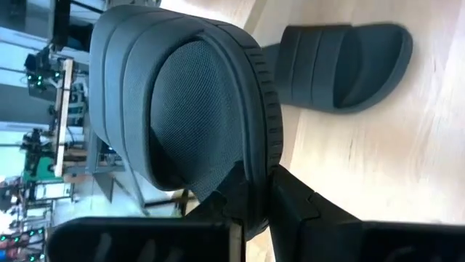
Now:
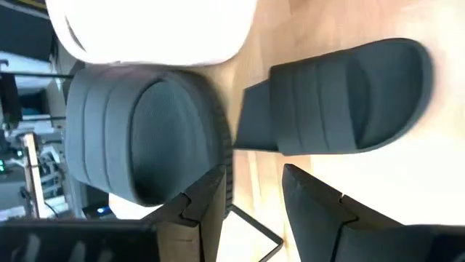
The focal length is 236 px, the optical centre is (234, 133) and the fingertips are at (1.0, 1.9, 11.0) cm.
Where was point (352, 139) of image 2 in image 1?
[331, 100]
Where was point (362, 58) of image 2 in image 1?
[361, 37]
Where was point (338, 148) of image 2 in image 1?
[320, 102]
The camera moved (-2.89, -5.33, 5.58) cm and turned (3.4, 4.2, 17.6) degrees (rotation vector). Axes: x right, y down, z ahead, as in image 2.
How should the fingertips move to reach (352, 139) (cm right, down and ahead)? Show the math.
Same point in image 1: (331, 100)
Lens distortion: small
Without the rotation = (331, 100) rotated by (-3.4, -4.2, -17.6) degrees = (299, 90)
Disparity in x = 299 - 352 = -53 px
Pixels from centre = 299 - 234 = 65 px
Depth = (focal length × move right - pixels from centre × move ahead) / disparity = (236 × (-2.89) - 65 × 5.58) / (-53) = (-682.04 - 362.7) / (-53) = -1044.74 / (-53) = 19.7 cm
Right of the camera = (x - centre x) × depth / focal length = (352 - 234) × 19.7 / 236 = 9.8 cm
Down from the camera = (y - centre y) × depth / focal length = (139 - 133) × 19.7 / 236 = 0.5 cm
Offset = (right, down, depth) - fingertips = (9.8, 0.5, 19.7) - (1.0, 1.9, 11.0) = (8.8, -1.4, 8.7) cm
Would closing now pinch that exact spot? no
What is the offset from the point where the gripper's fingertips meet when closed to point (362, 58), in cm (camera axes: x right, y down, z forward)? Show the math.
Same point in image 1: (361, 37)
Lens distortion: small
Without the rotation = (361, 37) rotated by (-3.4, -4.2, -17.6) degrees = (306, 26)
Disparity in x = 306 - 362 = -56 px
Pixels from centre = 306 - 234 = 72 px
Depth = (focal length × move right - pixels from centre × move ahead) / disparity = (236 × (-2.89) - 72 × 5.58) / (-56) = (-682.04 - 401.76) / (-56) = -1083.8 / (-56) = 19.4 cm
Right of the camera = (x - centre x) × depth / focal length = (362 - 234) × 19.4 / 236 = 10.5 cm
Down from the camera = (y - centre y) × depth / focal length = (58 - 133) × 19.4 / 236 = -6.2 cm
Offset = (right, down, depth) - fingertips = (10.5, -6.2, 19.4) - (1.0, 1.9, 11.0) = (9.5, -8.1, 8.4) cm
Would closing now pinch that exact spot? no
